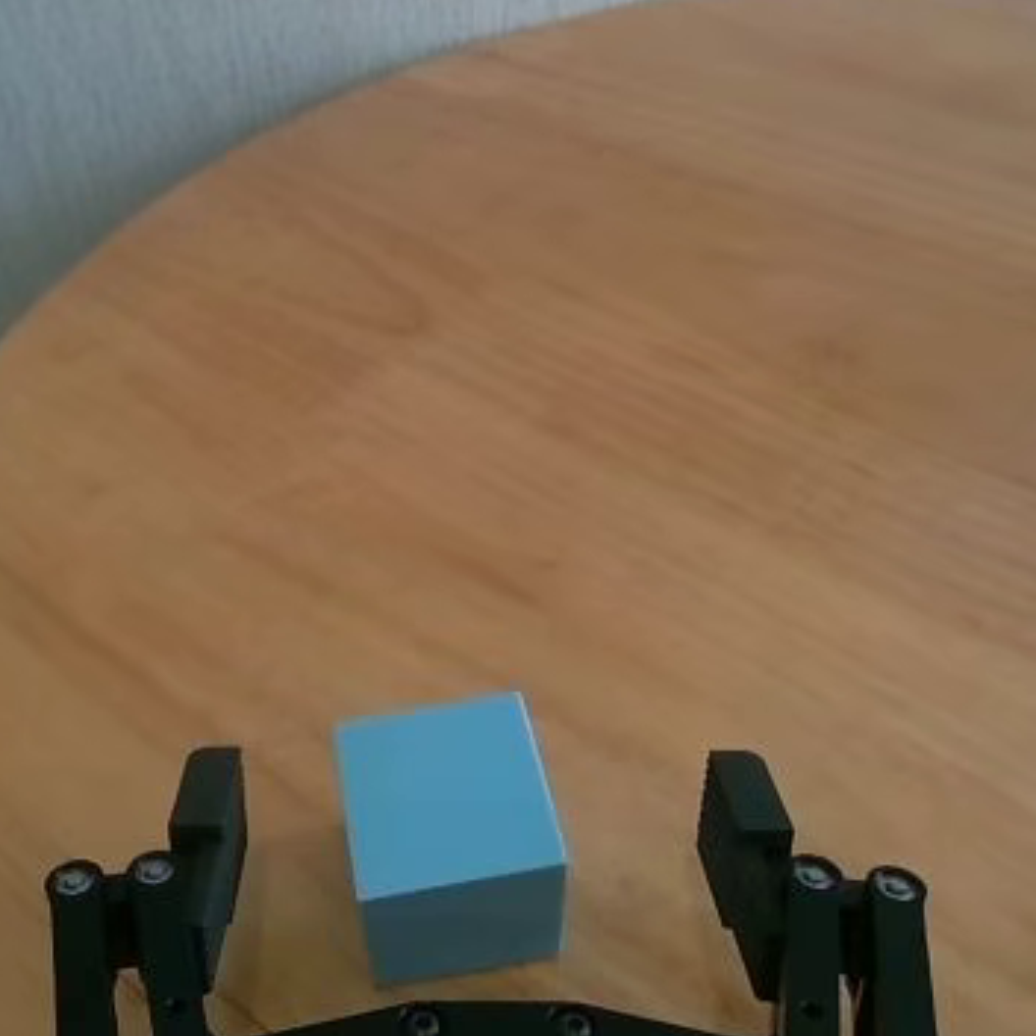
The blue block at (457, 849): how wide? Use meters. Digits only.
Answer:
0.029
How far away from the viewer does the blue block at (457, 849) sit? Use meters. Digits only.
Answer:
0.162
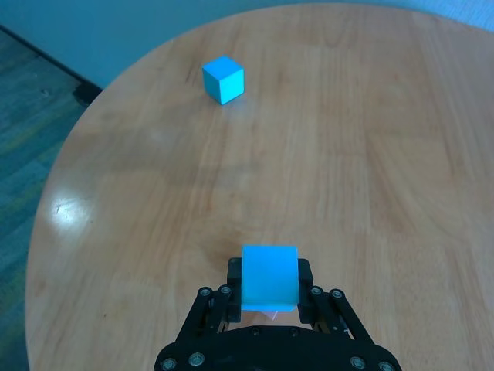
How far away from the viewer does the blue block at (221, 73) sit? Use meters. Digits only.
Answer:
0.298
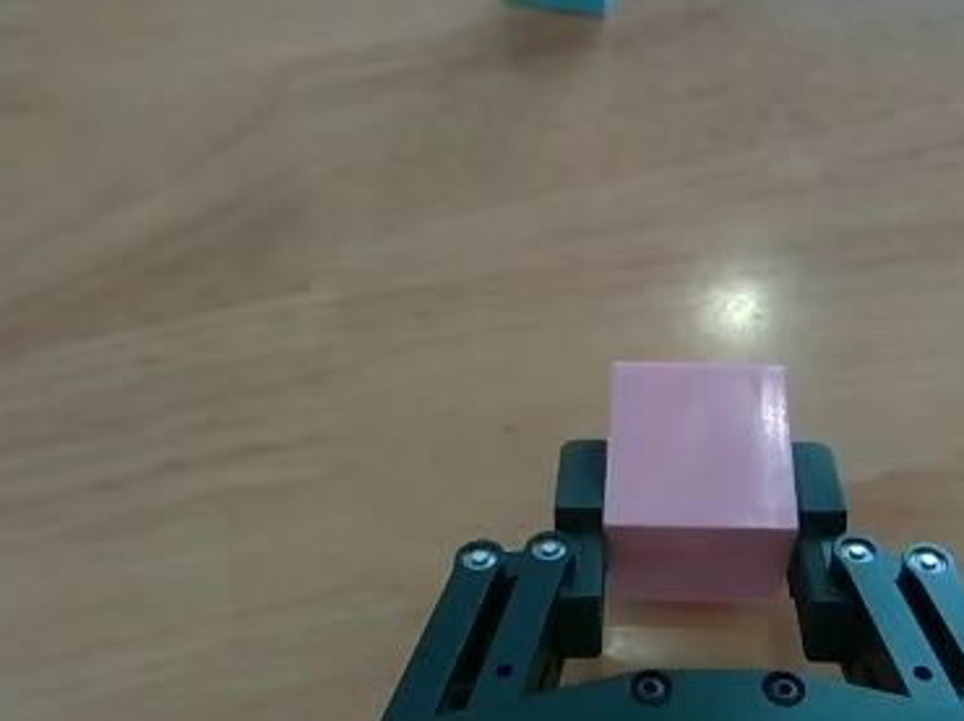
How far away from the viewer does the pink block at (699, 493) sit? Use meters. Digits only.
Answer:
0.157
